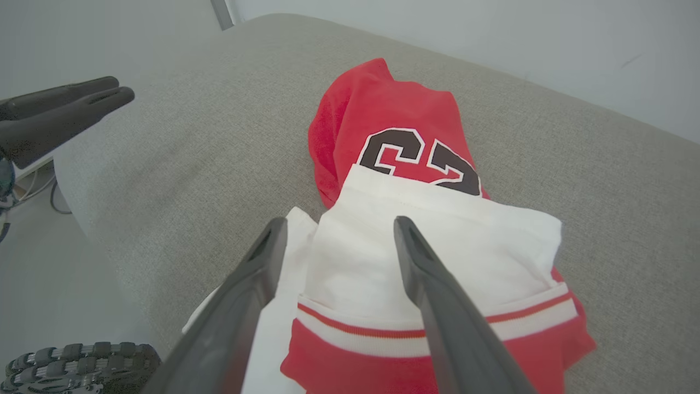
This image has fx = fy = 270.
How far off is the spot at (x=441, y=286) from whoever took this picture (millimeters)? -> Roughly 74 mm.
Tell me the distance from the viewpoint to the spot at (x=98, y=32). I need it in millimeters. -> Roughly 693 mm.
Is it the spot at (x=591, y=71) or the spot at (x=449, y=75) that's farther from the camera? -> The spot at (x=591, y=71).
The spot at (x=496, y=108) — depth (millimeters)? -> Roughly 281 mm.
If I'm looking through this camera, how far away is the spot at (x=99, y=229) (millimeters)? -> Roughly 257 mm.
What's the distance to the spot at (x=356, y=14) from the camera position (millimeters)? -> Roughly 599 mm.
